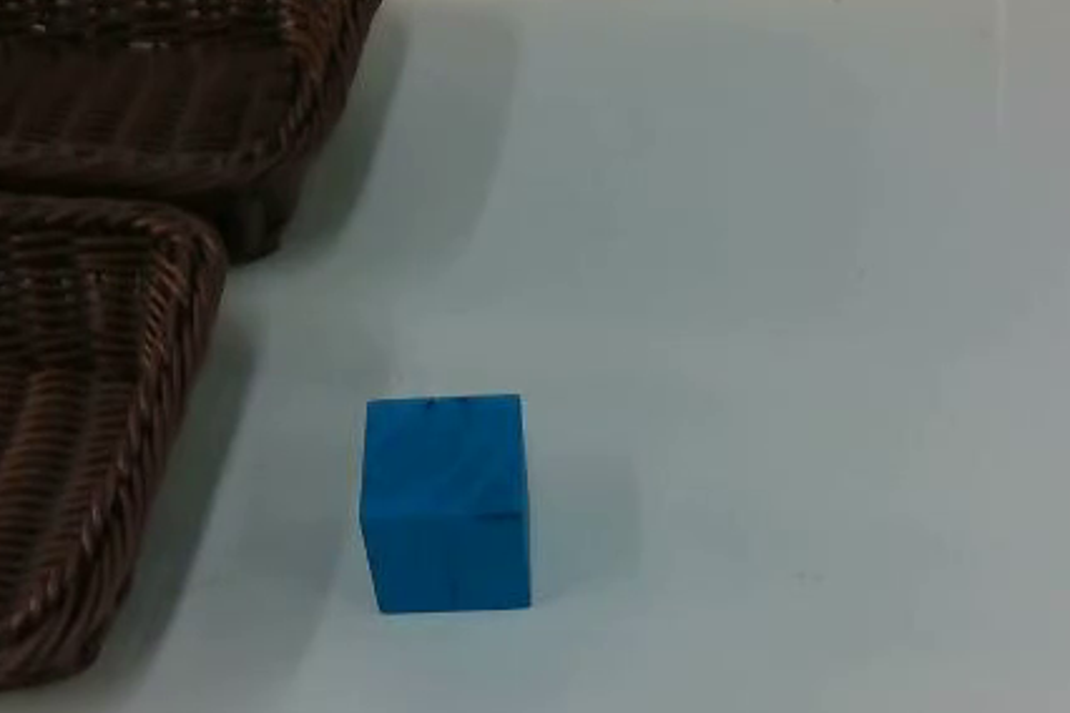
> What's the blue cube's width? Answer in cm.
4.9 centimeters
